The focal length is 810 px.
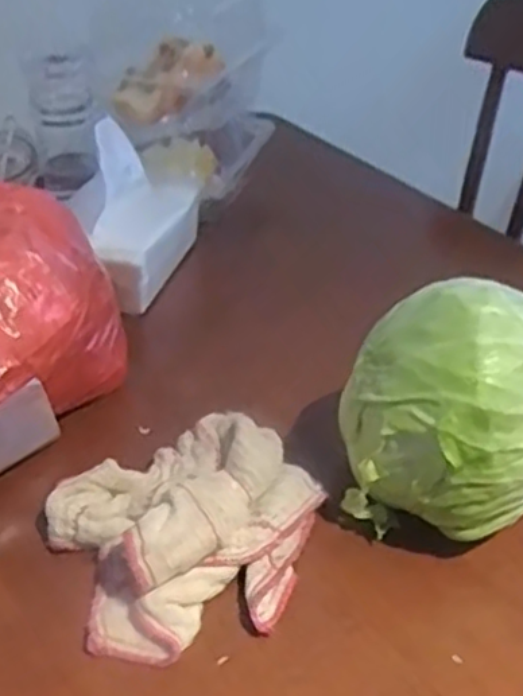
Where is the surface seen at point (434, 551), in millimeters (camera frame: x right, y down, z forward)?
(101, 120, 471)

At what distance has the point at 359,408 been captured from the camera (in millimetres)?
465

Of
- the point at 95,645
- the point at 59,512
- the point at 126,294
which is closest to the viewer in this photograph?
the point at 95,645

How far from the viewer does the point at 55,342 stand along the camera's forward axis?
0.500 metres

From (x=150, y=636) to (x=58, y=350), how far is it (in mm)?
192

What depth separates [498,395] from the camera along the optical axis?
1.404ft

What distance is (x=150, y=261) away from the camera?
64.6 centimetres

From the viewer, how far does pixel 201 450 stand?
510mm

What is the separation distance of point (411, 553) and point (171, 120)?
421 millimetres

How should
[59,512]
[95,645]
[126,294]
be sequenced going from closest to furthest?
1. [95,645]
2. [59,512]
3. [126,294]

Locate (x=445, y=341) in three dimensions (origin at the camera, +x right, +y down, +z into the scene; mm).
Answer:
(93, 0, 438)

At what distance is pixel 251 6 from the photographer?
80.2 cm

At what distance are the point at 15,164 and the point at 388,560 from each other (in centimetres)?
48.0

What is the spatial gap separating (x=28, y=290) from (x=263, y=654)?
0.248 m

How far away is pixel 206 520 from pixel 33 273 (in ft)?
0.594

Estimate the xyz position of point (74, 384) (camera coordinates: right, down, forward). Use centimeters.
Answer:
(-12.3, 2.5, 53.3)

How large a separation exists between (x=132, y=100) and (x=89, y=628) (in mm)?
445

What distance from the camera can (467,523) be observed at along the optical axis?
448mm

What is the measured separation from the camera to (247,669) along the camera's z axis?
399mm

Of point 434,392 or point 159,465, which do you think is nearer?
point 434,392

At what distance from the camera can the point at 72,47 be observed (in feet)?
2.377

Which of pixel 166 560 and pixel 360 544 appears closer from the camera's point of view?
pixel 166 560
